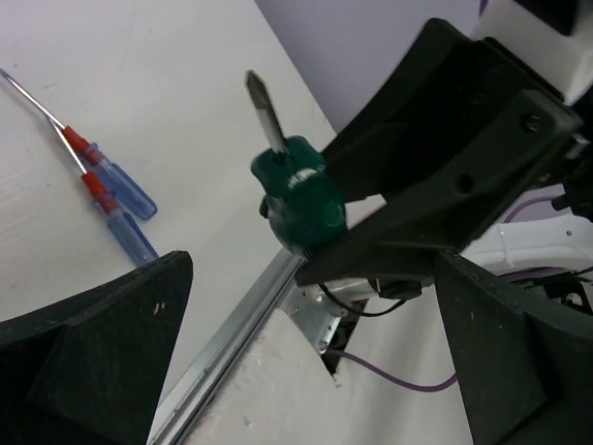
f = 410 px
### Quick question: does the blue-handled screwdriver @ (119, 183) need to move left to line up with the motionless gripper? Write 1 for yes and 0 for no.
0

### Does the green screwdriver @ (307, 217) have to move farther from or closer to the camera to get to the blue-handled screwdriver @ (119, 183)?
Farther

### With respect to the green screwdriver @ (307, 217), is the blue-handled screwdriver @ (119, 183) on the right or the left as seen in the photo?
Left

